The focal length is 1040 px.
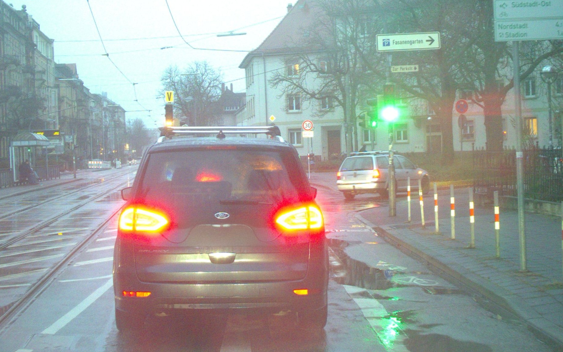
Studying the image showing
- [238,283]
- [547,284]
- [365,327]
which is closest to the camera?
[238,283]

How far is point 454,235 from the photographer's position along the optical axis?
17416 millimetres

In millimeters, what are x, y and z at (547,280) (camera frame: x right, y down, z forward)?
(2906, 1136, 11385)

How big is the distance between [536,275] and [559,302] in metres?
1.88

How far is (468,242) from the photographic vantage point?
1649 centimetres

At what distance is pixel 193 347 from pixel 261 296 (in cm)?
68

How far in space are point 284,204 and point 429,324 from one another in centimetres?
235

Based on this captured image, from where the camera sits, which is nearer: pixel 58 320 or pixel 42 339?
pixel 42 339

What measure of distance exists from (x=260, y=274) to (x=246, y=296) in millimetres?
211

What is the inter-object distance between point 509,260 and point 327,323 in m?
6.30

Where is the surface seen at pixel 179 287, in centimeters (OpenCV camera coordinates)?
(-79, 85, 800)

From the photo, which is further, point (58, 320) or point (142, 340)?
point (58, 320)

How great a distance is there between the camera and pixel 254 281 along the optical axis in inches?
317

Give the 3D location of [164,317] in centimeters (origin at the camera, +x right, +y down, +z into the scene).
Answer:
(-90, 108, 797)

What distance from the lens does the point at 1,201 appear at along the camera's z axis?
35.8 m

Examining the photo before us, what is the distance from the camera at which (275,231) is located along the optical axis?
8119 millimetres

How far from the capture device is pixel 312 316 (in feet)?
26.6

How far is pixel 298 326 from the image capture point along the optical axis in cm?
923

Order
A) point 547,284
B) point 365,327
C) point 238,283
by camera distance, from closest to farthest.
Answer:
point 238,283, point 365,327, point 547,284

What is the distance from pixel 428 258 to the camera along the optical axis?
1549 cm

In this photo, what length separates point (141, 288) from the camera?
806cm

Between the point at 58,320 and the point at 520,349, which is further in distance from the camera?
the point at 58,320

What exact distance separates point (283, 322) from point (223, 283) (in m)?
0.56
